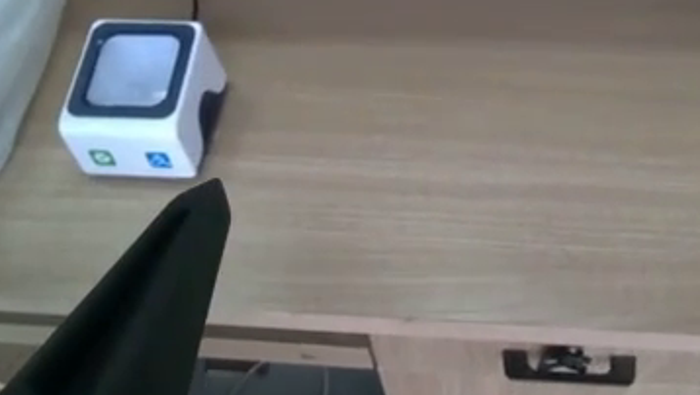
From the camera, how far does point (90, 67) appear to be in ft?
1.711

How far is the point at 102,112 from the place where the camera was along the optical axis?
500mm

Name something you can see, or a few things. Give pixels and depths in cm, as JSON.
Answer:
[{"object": "drawer lock", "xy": [554, 360], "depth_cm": 46.9}, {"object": "scanner", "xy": [145, 96], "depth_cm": 50.2}]

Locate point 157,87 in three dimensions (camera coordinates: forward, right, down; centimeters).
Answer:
(50.4, -14.2, -8.2)

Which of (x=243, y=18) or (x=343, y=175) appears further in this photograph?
(x=243, y=18)

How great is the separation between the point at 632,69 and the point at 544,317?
25.0 centimetres

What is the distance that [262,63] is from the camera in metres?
0.587

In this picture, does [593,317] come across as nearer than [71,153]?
Yes

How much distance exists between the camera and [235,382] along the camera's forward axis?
1155 millimetres

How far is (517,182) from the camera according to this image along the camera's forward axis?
481mm

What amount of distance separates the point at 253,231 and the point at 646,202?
11.61 inches

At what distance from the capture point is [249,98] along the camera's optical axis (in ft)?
1.853

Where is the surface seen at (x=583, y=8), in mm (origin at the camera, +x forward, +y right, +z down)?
(583, 218, -176)

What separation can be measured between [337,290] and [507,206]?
0.141 m

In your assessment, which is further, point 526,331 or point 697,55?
point 697,55

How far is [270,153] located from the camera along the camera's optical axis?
52.6cm

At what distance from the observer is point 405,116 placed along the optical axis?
0.532m

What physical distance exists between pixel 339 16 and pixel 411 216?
234 millimetres
